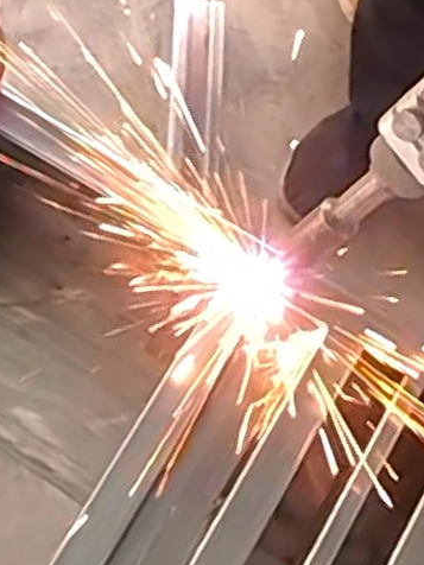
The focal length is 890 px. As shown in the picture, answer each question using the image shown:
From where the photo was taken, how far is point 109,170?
415 millimetres

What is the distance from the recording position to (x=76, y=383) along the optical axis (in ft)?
1.464

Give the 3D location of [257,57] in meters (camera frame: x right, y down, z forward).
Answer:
(0.064, -0.318, 1.243)

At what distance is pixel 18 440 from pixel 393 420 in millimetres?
180

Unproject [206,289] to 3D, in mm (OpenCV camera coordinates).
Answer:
(-3, 3, 399)

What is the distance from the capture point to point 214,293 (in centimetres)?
40.0

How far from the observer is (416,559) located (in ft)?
1.242

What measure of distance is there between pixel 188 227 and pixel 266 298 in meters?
0.047

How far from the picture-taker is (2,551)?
1.133 metres

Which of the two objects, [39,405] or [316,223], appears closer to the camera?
[316,223]

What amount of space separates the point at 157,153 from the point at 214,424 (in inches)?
4.90

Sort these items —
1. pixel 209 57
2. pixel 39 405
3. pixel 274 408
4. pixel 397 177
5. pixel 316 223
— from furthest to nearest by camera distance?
1. pixel 209 57
2. pixel 39 405
3. pixel 274 408
4. pixel 316 223
5. pixel 397 177

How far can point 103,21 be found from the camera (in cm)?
128.1

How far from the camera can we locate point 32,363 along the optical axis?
0.449m

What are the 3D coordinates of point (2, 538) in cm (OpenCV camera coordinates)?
(-25.7, 31.3, 113.8)

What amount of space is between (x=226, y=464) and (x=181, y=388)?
39mm

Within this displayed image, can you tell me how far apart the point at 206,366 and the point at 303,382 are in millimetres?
43

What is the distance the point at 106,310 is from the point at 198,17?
826 mm

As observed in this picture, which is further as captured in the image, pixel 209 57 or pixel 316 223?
pixel 209 57

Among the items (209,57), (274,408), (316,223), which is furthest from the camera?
(209,57)

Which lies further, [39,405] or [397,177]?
[39,405]

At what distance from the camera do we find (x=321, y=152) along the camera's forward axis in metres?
1.147

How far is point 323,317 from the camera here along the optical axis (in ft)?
1.320
